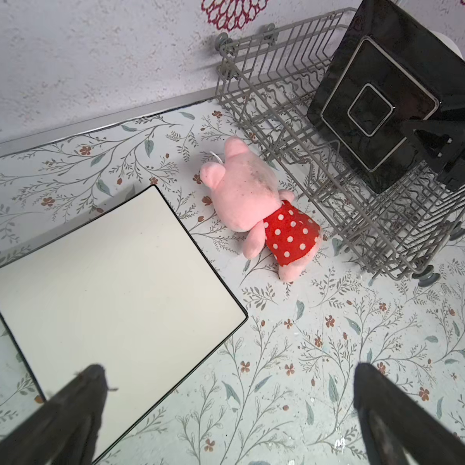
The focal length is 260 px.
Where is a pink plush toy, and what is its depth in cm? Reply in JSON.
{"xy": [252, 204], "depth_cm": 34.8}
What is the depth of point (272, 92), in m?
0.557
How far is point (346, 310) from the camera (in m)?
0.407
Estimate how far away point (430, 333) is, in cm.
43.1
